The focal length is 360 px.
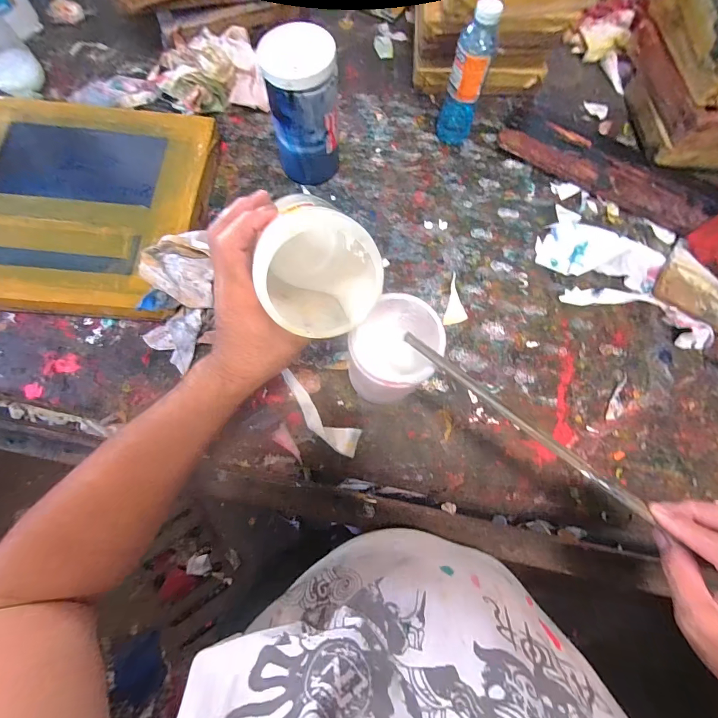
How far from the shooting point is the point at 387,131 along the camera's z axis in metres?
0.623

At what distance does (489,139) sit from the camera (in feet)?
2.040

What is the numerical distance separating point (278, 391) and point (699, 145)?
2.516ft

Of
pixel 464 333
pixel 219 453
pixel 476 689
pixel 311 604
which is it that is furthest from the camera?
pixel 464 333

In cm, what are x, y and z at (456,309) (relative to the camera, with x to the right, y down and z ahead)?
(14.4, -7.3, 52.6)

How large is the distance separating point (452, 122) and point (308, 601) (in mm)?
717

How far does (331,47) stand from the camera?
43.2 centimetres

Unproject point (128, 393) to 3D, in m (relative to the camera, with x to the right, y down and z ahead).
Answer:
(-0.312, 0.045, 0.493)

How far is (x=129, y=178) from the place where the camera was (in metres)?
0.519

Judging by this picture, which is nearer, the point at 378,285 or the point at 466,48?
the point at 378,285

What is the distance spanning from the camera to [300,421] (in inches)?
19.03

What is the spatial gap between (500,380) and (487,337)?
0.065 metres

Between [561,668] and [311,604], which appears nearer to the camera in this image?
[561,668]

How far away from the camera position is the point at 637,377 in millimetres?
506

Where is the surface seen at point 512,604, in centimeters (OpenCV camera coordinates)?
(13.7, 21.7, 32.4)

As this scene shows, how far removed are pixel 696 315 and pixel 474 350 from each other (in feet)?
1.104

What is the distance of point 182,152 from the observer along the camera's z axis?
1.776ft

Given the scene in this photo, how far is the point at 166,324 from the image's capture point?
484 mm

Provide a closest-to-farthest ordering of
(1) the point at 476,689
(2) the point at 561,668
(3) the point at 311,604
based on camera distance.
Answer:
(1) the point at 476,689
(2) the point at 561,668
(3) the point at 311,604

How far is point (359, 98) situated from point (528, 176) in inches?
13.12

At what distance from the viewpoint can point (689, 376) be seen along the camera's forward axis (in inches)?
19.94

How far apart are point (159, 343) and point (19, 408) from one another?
285 millimetres

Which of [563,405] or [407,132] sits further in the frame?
[407,132]
